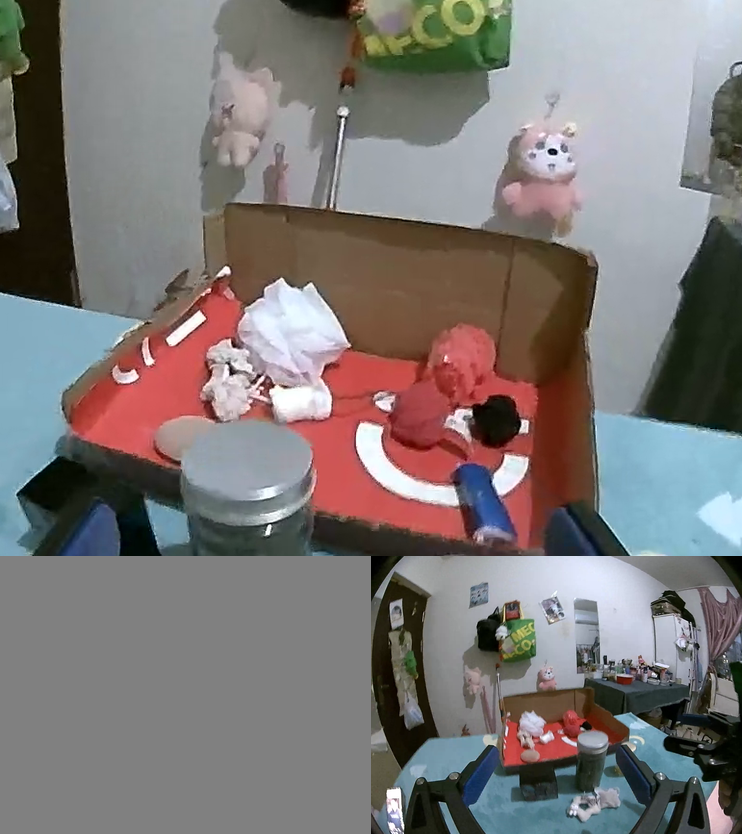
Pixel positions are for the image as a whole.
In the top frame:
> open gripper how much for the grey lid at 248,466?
Roughly 5.3 cm.
